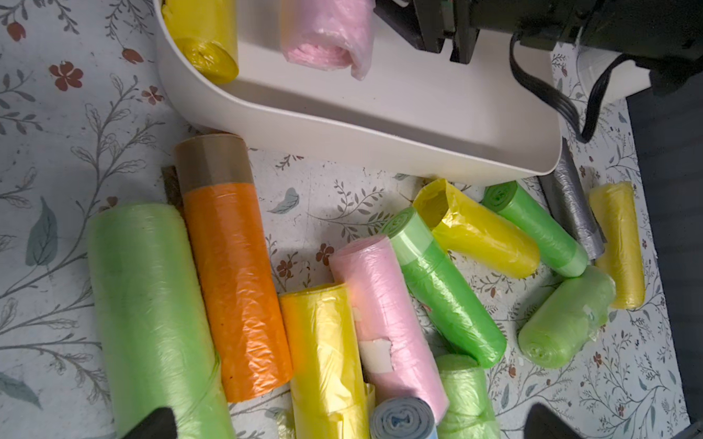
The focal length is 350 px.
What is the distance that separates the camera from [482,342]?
29.9 centimetres

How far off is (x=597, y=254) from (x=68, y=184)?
1.725 feet

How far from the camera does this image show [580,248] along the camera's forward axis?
0.420 meters

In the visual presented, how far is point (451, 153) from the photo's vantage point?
265 mm

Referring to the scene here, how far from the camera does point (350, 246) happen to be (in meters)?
0.264

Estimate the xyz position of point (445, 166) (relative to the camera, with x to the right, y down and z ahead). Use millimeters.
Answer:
(80, -42, 299)

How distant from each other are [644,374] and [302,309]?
58.1cm

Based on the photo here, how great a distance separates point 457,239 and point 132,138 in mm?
256

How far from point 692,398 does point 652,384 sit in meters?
0.154

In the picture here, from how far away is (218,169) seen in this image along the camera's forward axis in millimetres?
208

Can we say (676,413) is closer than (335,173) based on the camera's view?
No

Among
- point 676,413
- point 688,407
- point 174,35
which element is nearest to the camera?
point 174,35

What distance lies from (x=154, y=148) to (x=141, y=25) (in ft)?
0.263

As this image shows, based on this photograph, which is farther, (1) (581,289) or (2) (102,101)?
(1) (581,289)

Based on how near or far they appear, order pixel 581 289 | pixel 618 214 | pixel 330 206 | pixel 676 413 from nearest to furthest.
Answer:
pixel 330 206 < pixel 581 289 < pixel 618 214 < pixel 676 413

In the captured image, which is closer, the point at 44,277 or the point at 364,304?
the point at 44,277

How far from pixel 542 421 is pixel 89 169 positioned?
0.247 m

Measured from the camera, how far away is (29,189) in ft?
0.624

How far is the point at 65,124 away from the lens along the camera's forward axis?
204 millimetres

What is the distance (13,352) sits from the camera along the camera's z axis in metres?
0.176

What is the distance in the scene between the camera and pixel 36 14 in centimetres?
20.6

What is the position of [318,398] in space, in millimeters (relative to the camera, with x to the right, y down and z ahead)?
(-20, 103, 213)

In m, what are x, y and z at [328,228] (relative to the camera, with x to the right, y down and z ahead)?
(-0.018, 0.007, 0.286)
